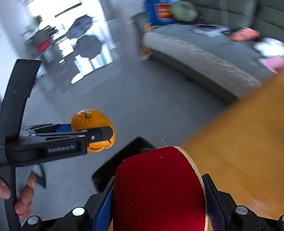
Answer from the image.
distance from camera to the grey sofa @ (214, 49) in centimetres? 93.5
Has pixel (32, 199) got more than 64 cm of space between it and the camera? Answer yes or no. yes
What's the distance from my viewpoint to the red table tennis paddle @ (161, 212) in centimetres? 8.2
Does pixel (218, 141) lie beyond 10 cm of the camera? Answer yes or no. yes
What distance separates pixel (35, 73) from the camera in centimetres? 13.4
